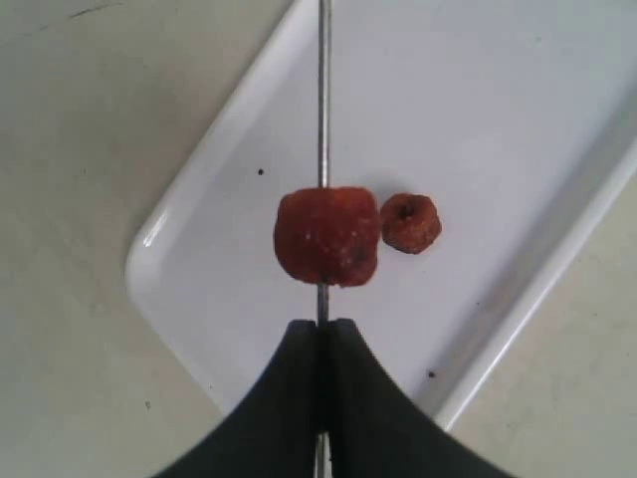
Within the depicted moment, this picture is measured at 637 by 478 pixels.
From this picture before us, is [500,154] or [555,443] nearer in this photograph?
[555,443]

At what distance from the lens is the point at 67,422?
286mm

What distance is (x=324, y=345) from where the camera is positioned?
4.08 inches

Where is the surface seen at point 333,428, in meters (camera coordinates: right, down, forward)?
(0.003, 0.041, 0.097)

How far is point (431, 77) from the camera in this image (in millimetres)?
231

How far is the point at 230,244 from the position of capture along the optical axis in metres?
0.26

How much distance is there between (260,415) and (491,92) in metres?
0.18

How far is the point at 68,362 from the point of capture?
0.977 ft

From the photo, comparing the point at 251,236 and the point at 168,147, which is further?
the point at 168,147

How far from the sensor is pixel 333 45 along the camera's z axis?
26.0 cm

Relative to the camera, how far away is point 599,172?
0.615ft

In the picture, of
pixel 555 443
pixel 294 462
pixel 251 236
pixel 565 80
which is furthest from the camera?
pixel 251 236

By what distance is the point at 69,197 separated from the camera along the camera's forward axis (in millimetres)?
337

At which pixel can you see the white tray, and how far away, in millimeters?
(518, 119), 208 millimeters

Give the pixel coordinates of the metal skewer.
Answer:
(323, 90)

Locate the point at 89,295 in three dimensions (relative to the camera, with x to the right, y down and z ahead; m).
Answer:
(-0.140, 0.047, 0.304)

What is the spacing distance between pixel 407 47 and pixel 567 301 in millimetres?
137

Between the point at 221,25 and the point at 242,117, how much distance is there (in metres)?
0.07

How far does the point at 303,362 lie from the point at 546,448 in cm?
12.7
